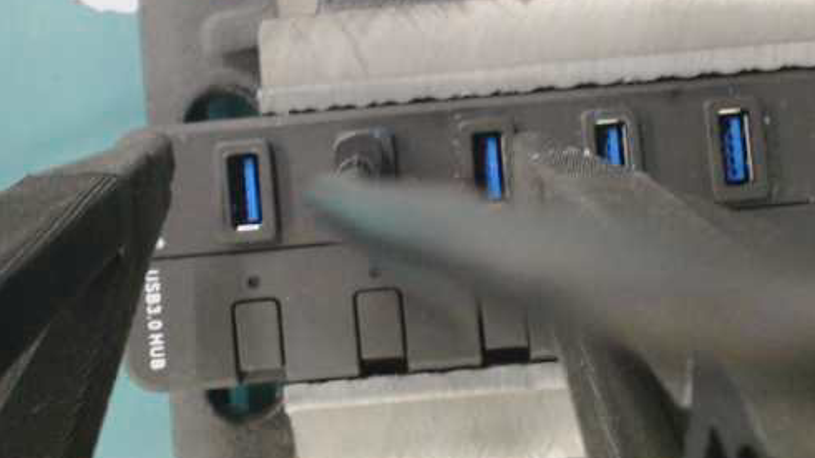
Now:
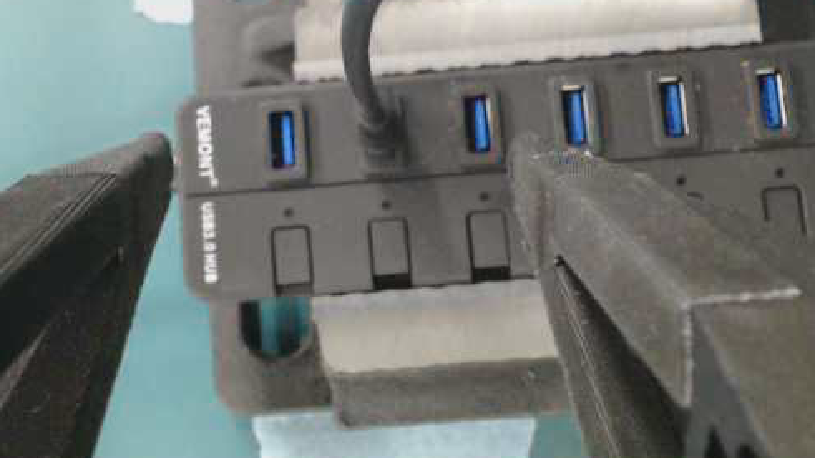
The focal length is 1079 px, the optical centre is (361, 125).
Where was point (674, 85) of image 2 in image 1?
[737, 118]
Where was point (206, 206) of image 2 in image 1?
[150, 273]
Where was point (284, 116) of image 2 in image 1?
[247, 160]
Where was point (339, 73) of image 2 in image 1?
[315, 103]
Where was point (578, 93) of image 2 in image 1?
[616, 129]
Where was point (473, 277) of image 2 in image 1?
[484, 361]
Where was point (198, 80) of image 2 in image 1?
[147, 85]
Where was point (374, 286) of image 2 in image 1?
[360, 371]
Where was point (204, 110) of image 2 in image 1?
hidden
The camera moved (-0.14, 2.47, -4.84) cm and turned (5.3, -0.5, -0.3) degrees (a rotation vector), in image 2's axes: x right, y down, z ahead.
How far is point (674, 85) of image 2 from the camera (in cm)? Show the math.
Match in image 1: (737, 118)
Lens distortion: small
Without the rotation = (737, 118) rotated by (-5.3, 0.5, 0.3) degrees = (749, 220)
Shift in y = 220 − 85 = 135 px
Pixels from centre = 220 − 125 = 95 px
Depth = (focal length × move down − pixels from centre × move ahead) ÷ shift = (1079 × 2.47 − 95 × (-4.84)) ÷ 135 = (2665.13 − (-459.8)) ÷ 135 = 3124.93 ÷ 135 = 23.1 cm
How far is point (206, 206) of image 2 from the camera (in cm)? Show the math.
Match in image 1: (150, 273)
Lens distortion: small
Without the rotation = (150, 273) rotated by (-5.3, 0.5, 0.3) degrees = (155, 375)
Shift in y = 375 − 206 = 169 px
Pixels from centre = 375 − 125 = 250 px
Depth = (focal length × move down − pixels from centre × move ahead) ÷ shift = (1079 × 2.47 − 250 × (-4.84)) ÷ 169 = (2665.13 − (-1210)) ÷ 169 = 3875.13 ÷ 169 = 22.9 cm
